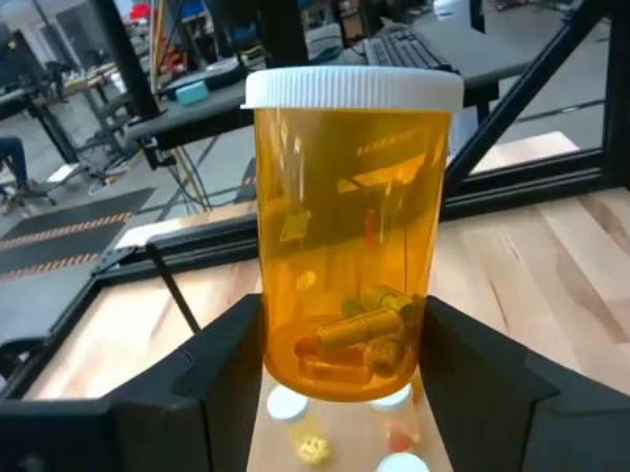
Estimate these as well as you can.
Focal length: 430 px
the orange medicine bottle at (353,236) depth (inches) ... 3
the point at (307,251) depth (inches) ... 3
the point at (357,302) depth (inches) ... 3
the point at (344,370) depth (inches) ... 3
the point at (559,151) depth (inches) ... 24
